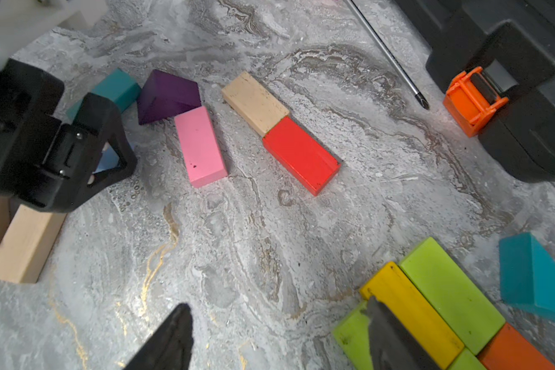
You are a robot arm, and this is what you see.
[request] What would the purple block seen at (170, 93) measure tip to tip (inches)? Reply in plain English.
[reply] around 2.1 in
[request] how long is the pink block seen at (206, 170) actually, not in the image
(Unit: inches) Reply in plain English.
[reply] Around 2.4 in long.
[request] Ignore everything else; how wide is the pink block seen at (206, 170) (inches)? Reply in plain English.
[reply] Close to 1.1 in.
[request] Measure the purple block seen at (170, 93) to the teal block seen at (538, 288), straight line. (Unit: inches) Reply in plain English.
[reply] I'd say 11.2 in.
